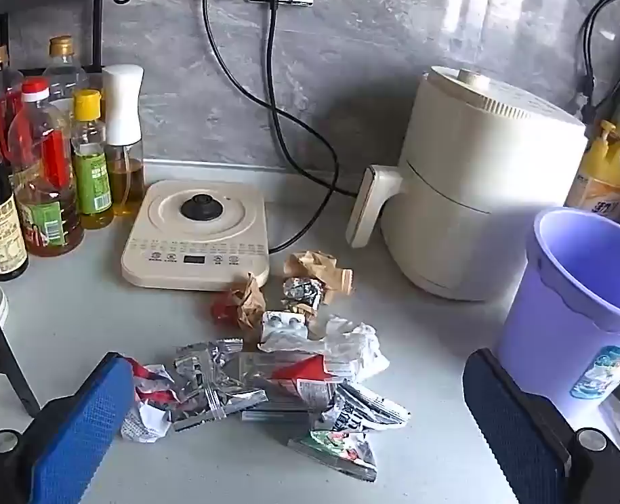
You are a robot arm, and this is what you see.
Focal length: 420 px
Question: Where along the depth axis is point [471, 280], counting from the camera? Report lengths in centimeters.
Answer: 47.8 cm

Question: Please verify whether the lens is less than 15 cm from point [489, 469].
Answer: no

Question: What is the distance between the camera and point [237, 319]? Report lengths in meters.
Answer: 0.418 m

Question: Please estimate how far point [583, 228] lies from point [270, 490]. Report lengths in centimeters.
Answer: 42.2 cm

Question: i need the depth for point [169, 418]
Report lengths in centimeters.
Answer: 29.5 cm

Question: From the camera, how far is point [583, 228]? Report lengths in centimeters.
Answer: 40.6 cm

